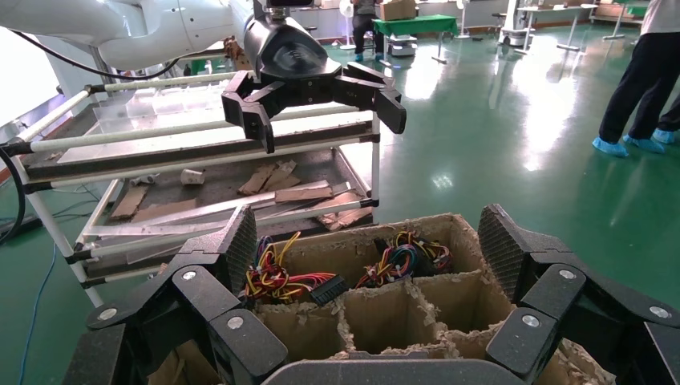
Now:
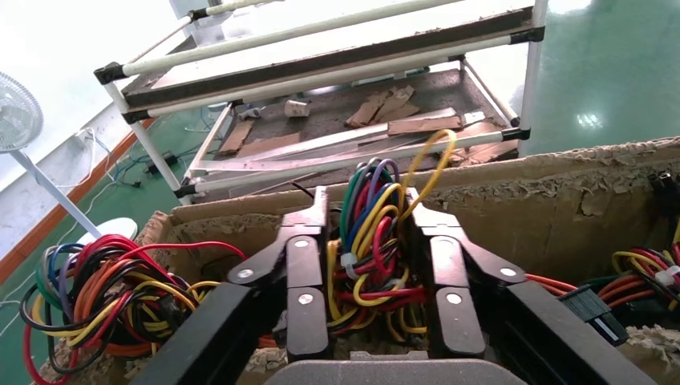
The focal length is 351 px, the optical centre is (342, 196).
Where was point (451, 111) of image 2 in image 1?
[325, 183]
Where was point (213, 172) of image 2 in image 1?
[107, 237]
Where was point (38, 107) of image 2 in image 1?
out of view
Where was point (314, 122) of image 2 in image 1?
[209, 189]
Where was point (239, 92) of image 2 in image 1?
[148, 169]
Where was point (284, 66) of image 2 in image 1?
[191, 151]
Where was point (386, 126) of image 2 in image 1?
[274, 194]
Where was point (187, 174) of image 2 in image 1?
[79, 240]
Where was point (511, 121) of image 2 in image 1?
[366, 193]
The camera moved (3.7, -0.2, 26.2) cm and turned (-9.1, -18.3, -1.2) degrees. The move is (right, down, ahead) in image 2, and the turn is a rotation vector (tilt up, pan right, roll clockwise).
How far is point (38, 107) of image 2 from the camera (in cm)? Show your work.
In image 1: out of view, so can't triangulate
Depth by eye ~ 145.7 cm
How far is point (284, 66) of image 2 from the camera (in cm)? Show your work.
In image 1: (191, 151)
Lens distortion: small
Without the rotation = (191, 151) rotated by (9.1, 18.3, 1.2) degrees = (310, 96)
Disparity in y = 96 - 66 = 30 px
Pixels from centre = 96 - 196 = -100 px
Depth = (focal length * move down - pixels from centre * move ahead) / disparity = (351 * (-0.2) - (-100) * 26.2) / 30 = (-70.2 - (-2620)) / 30 = 2549.8 / 30 = 85.0 cm
